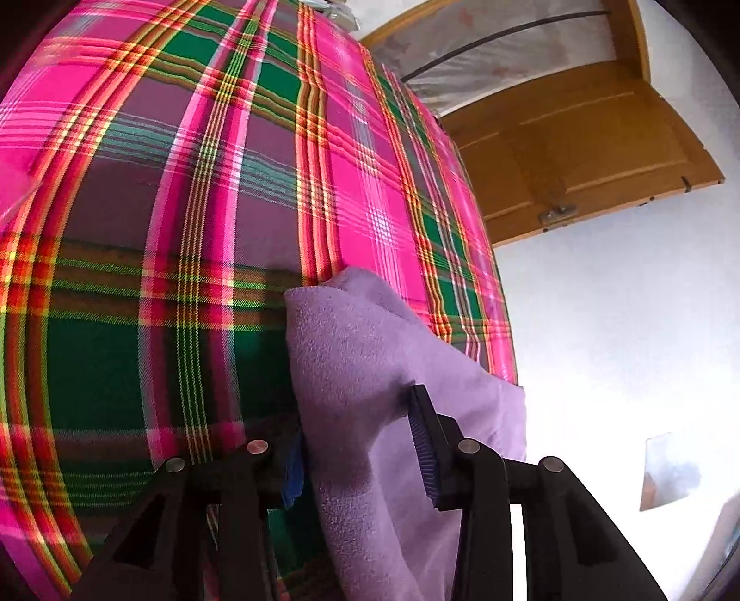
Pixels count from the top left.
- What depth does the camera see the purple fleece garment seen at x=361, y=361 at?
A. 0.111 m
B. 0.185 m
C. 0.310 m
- A
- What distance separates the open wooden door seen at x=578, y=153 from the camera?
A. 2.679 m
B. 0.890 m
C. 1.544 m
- B
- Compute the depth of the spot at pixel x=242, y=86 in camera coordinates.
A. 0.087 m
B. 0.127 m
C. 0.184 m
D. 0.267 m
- B
